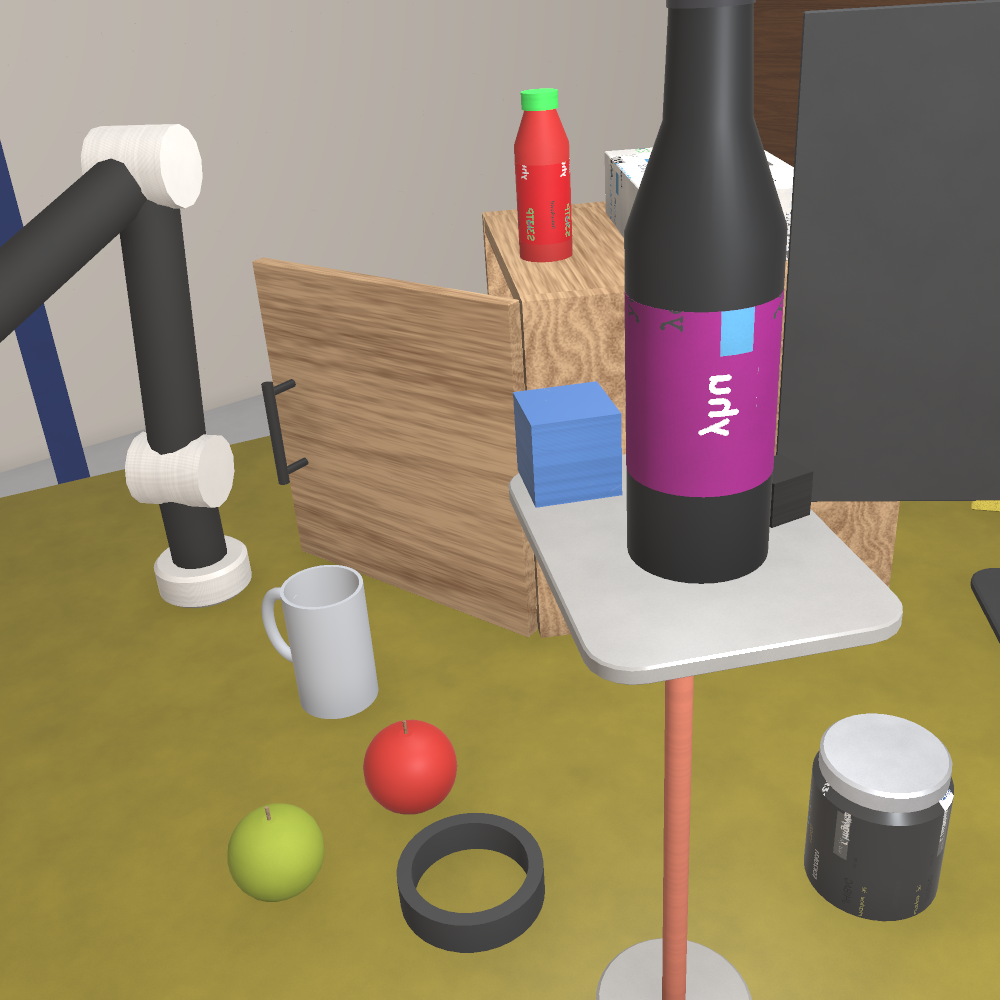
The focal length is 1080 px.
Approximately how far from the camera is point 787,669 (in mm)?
896

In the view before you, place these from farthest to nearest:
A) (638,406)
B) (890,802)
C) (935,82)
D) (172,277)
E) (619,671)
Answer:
(172,277) → (935,82) → (890,802) → (638,406) → (619,671)

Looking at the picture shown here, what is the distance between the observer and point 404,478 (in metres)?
0.97

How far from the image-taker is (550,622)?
952mm

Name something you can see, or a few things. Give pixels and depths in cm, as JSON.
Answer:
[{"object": "bottle", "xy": [703, 312], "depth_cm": 38.7}]

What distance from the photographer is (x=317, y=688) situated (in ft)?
2.83

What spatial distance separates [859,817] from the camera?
63.1 cm

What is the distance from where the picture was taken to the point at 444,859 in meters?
0.73

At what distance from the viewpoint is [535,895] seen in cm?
67.7

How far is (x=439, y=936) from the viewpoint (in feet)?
2.18

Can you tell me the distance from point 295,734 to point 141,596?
0.959ft

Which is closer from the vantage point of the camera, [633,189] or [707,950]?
[707,950]

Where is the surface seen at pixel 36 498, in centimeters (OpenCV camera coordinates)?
(-54.8, -0.2, 127.5)

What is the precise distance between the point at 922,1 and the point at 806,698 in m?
3.55

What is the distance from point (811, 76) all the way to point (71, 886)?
749mm

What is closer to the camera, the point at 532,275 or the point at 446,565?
the point at 532,275

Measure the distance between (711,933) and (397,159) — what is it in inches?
140.13

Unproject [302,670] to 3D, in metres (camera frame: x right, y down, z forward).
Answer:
(-0.158, 0.136, 0.862)
